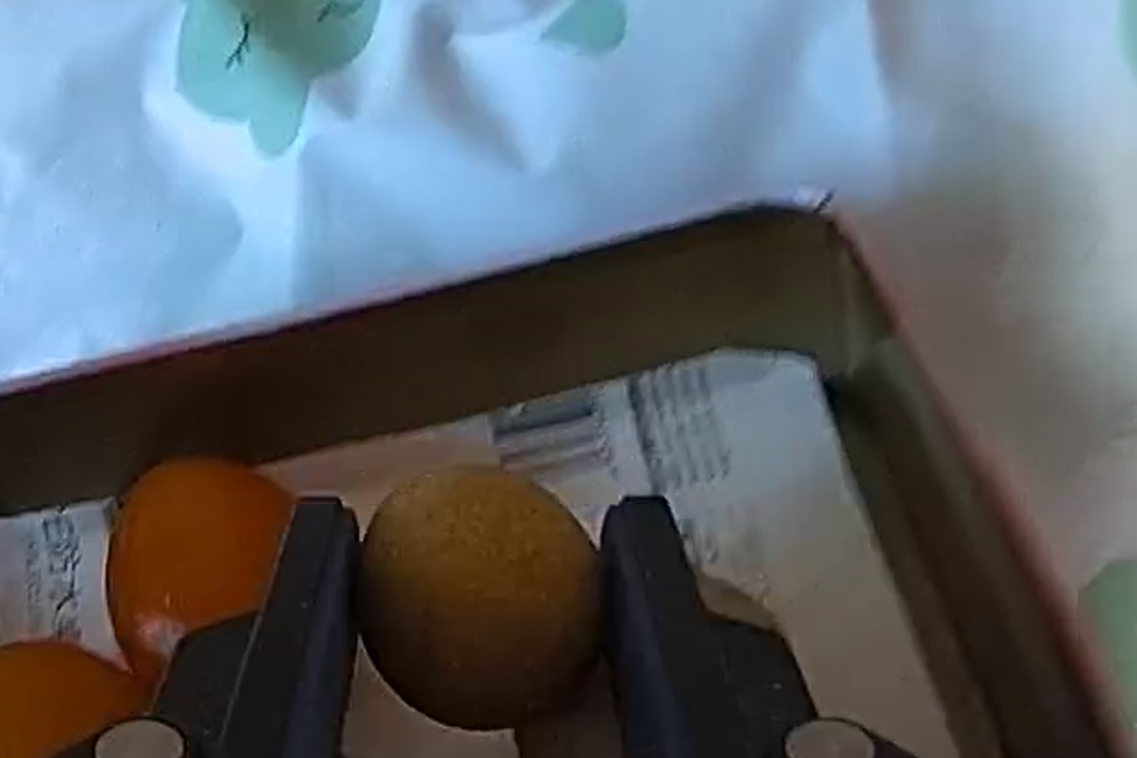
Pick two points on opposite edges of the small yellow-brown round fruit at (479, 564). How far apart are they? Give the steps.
Real span ≈ 2.6 cm
Endpoints: (479, 467), (479, 729)
Span in the image = 729 - 467 = 262 px
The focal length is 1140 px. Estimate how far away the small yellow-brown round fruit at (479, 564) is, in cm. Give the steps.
Depth = focal length * real span / span in the image = 1140 * 2.6 / 262 = 11.3 cm
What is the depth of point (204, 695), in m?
0.08
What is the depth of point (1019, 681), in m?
0.11
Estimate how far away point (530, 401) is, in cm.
17.8
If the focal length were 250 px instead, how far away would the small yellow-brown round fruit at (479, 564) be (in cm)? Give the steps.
Depth = focal length * real span / span in the image = 250 * 2.6 / 262 = 2.5 cm
